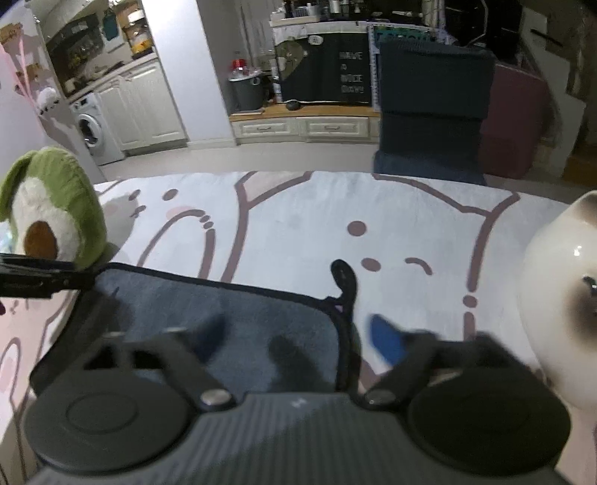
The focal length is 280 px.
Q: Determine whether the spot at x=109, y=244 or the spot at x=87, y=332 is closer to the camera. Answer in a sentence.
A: Between the spot at x=87, y=332 and the spot at x=109, y=244, the nearer to the camera turns out to be the spot at x=87, y=332.
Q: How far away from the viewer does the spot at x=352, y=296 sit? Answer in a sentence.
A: From the viewpoint of this photo, the spot at x=352, y=296 is 22.2 cm away.
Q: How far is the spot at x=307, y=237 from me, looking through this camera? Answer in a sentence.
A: In this image, the depth of the spot at x=307, y=237 is roughly 27.1 cm.
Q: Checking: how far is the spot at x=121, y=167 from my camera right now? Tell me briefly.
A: The scene depth at the spot at x=121, y=167 is 220.8 cm.
